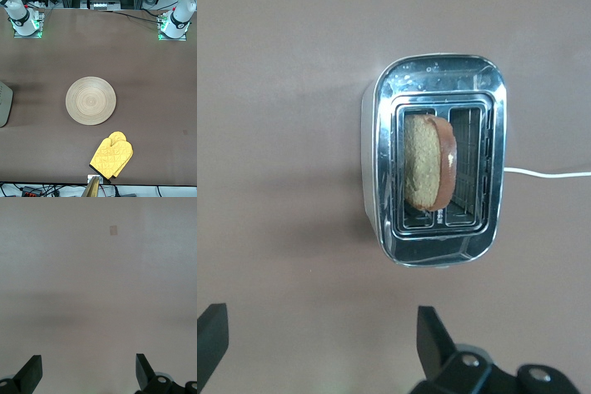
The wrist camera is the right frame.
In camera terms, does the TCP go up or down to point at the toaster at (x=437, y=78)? up
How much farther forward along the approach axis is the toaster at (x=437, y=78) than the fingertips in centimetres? 20.7 cm
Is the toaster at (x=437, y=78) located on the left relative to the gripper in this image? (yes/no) no
